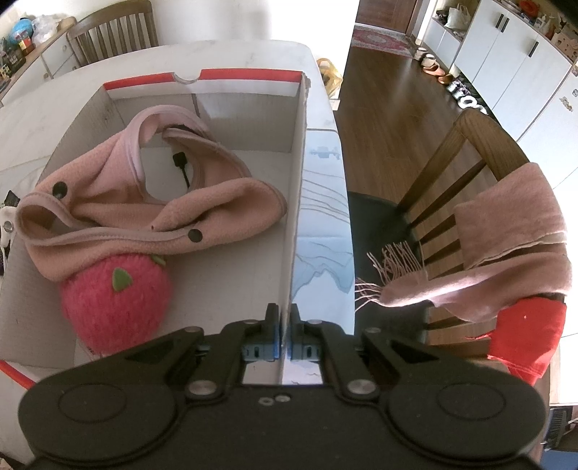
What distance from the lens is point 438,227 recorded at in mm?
539

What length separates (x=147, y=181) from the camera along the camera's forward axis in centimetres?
26.6

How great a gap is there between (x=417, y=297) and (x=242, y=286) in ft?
1.189

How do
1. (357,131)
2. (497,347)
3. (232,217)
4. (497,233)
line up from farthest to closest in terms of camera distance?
(357,131) > (497,233) > (497,347) > (232,217)

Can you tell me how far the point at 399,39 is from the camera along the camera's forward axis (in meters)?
1.889

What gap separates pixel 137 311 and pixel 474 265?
0.485m

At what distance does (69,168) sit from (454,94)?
7.668 ft

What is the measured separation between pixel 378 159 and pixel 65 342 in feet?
4.442

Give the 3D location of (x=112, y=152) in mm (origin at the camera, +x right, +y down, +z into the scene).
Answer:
(-126, -69, 158)

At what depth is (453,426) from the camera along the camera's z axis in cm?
3.7

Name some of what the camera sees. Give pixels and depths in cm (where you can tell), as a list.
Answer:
- box wall (293, 200)
- pink scarf (145, 210): 18.4 cm

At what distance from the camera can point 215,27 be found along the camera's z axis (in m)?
0.845

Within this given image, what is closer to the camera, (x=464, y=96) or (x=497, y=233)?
(x=497, y=233)

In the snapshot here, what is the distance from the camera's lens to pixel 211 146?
228mm

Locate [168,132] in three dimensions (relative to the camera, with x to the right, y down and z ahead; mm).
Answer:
(-101, -99, 201)

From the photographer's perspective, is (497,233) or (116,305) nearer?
(116,305)

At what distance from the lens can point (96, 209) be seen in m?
0.164

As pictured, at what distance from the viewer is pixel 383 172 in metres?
1.205
